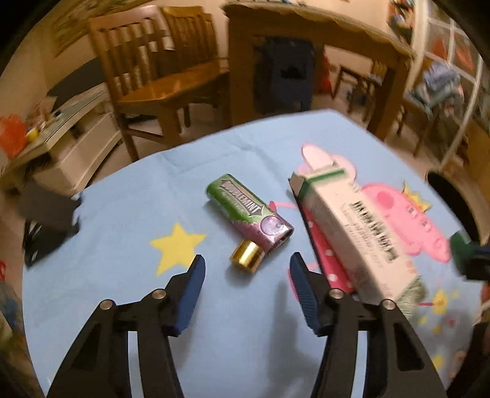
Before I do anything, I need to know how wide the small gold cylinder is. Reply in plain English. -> About 20 mm across.
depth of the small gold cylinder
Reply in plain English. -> Its depth is about 127 mm.
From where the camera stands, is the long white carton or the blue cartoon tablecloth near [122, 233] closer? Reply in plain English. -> The long white carton sits closer.
